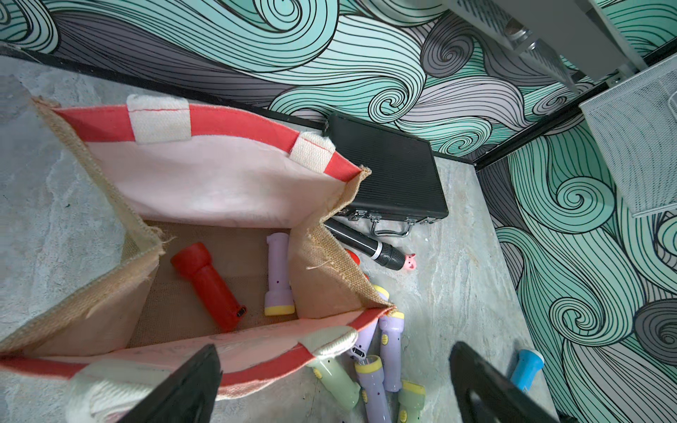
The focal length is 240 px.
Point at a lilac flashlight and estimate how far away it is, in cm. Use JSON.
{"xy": [278, 278], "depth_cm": 36.6}
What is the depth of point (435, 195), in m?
0.566
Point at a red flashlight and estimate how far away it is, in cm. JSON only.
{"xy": [207, 286], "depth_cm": 32.1}
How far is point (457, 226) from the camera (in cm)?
66.7
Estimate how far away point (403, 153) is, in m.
0.563
